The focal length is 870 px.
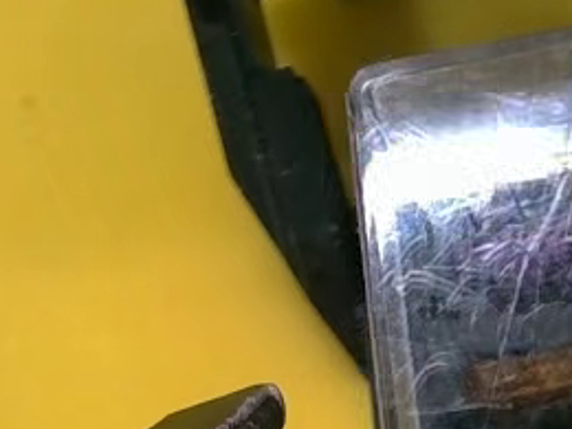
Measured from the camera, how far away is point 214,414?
0.099 metres

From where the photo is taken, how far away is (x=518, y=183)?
10.7cm

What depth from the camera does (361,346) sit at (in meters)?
0.130

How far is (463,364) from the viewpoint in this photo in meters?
0.099

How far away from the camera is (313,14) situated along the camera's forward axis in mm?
171

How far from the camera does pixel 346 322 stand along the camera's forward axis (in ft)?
0.428

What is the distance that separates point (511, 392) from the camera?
97 millimetres

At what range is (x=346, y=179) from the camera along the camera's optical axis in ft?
0.499

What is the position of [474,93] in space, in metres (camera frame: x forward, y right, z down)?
(0.113, 0.025, -0.016)

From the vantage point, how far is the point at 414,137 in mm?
113

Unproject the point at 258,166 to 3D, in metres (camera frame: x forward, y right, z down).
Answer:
(0.134, -0.004, -0.007)

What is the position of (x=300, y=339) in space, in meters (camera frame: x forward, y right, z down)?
(0.141, 0.002, 0.021)
